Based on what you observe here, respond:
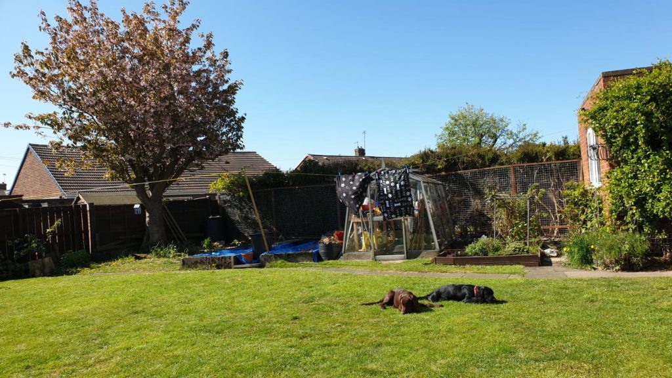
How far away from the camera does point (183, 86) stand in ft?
53.7

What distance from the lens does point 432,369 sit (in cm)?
425

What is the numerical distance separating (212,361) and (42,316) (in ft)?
14.0

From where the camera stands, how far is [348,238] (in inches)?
512

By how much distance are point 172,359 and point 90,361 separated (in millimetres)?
946

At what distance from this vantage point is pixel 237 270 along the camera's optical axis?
39.5ft

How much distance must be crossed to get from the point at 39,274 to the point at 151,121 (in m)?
5.60

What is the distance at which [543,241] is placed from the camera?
1161 centimetres

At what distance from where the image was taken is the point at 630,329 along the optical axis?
5055mm

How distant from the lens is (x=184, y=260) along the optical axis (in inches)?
531

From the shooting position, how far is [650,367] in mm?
4016

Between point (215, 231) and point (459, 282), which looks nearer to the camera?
point (459, 282)

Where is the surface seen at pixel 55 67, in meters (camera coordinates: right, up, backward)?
(-8.92, 3.87, -15.46)

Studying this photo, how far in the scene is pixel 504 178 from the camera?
524 inches

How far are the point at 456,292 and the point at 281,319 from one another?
246 centimetres

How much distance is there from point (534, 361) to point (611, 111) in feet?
22.4

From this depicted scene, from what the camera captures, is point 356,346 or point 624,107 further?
point 624,107

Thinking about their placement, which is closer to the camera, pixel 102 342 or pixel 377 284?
pixel 102 342

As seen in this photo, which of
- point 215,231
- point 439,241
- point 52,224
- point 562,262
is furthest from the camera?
point 215,231

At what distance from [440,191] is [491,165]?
1.61 metres

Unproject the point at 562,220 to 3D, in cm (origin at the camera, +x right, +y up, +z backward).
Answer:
(576, -79, -1235)

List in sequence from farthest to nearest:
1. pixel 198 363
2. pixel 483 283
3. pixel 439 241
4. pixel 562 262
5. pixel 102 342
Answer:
pixel 439 241, pixel 562 262, pixel 483 283, pixel 102 342, pixel 198 363

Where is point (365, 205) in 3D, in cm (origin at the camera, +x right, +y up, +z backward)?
(78, -42, -1273)
